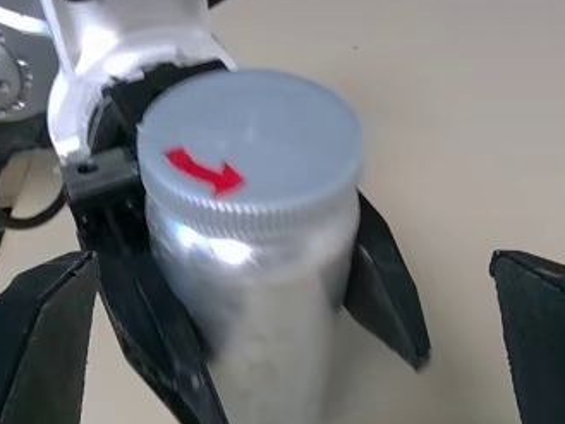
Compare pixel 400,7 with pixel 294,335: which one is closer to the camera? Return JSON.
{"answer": "pixel 294,335"}
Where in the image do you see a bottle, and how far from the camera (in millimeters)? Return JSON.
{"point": [255, 287], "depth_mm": 153}
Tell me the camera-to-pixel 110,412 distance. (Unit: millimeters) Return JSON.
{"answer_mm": 303}
